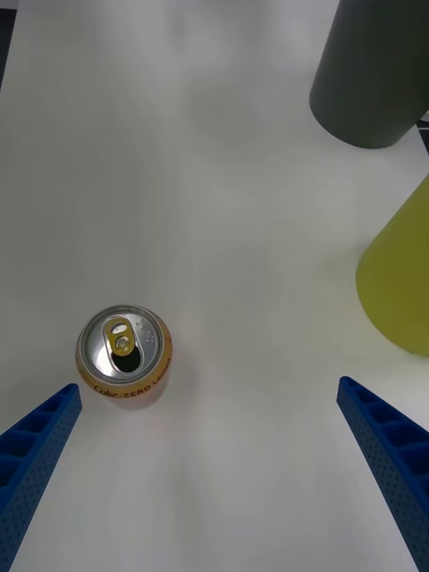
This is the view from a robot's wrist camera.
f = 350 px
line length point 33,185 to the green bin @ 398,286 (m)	0.424
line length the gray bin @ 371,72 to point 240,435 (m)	0.453
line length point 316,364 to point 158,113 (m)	0.398
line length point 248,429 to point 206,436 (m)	0.042
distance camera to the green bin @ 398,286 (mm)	354
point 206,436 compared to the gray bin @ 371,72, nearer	point 206,436
